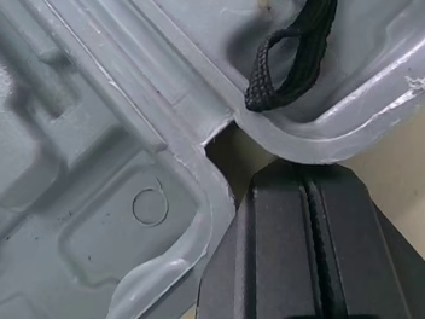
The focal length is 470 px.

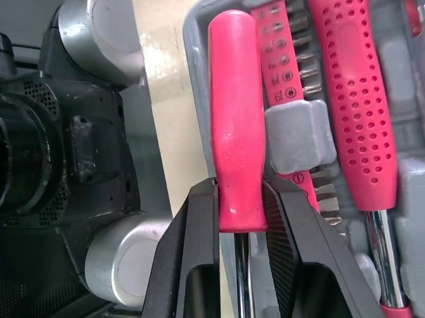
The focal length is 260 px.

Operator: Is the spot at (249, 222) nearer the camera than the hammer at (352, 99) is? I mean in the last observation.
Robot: yes
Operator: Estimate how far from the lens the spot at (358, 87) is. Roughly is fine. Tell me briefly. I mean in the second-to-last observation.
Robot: Somewhere near 91 mm.
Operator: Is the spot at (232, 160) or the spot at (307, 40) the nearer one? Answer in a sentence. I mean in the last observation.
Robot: The spot at (232, 160) is nearer the lens.
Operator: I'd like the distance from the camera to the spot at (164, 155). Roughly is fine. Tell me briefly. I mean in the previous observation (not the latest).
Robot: Approximately 89 mm.
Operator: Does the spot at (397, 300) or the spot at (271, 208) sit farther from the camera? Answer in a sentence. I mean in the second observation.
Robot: The spot at (397, 300) is deeper.
